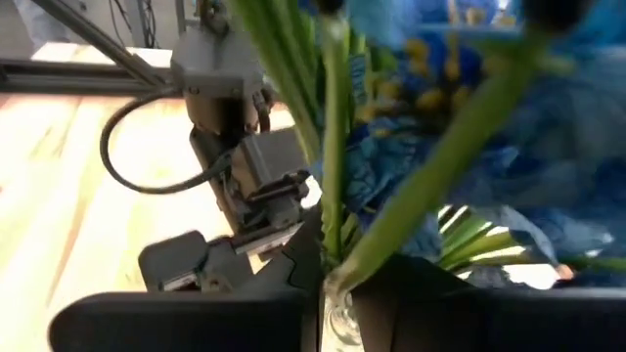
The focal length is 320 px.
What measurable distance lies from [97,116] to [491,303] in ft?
1.803

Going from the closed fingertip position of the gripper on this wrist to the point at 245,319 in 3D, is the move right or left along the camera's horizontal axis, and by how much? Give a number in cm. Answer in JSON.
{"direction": "left", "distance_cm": 1.8}

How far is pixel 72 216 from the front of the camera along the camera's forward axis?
0.331 metres

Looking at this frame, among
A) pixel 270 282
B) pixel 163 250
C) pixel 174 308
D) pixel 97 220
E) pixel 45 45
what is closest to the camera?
pixel 174 308

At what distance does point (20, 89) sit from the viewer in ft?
1.540

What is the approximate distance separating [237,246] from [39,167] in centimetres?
32.1

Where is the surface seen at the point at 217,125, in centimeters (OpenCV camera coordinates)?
(-7.0, -3.5, 23.7)

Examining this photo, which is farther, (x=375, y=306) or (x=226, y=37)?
(x=226, y=37)

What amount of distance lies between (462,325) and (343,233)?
41mm

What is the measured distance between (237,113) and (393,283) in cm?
19.5

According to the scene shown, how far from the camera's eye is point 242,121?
24.1cm

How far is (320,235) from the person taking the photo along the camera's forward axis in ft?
0.270

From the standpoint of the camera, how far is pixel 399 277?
0.207ft

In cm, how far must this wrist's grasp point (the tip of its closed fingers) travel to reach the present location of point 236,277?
11.9

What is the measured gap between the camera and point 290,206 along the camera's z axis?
0.754ft

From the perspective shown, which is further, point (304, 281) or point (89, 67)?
point (89, 67)

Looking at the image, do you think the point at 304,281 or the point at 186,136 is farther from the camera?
the point at 186,136

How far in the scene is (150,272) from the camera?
182 millimetres

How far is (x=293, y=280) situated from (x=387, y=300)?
0.019 meters

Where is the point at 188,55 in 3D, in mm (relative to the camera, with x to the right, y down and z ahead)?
(-80, -77, 206)

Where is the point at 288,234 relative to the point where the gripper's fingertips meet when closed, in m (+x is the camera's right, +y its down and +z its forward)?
(-0.028, 0.027, 0.127)

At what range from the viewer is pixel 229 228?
1.150 feet

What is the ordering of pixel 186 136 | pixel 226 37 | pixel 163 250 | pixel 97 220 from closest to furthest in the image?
pixel 163 250 < pixel 226 37 < pixel 97 220 < pixel 186 136

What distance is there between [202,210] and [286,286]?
32.8 centimetres

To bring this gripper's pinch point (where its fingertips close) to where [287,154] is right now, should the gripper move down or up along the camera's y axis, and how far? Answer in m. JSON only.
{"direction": "up", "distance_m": 0.029}

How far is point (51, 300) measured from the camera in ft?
0.880

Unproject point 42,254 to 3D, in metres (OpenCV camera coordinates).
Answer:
(-0.254, 0.078, 0.296)
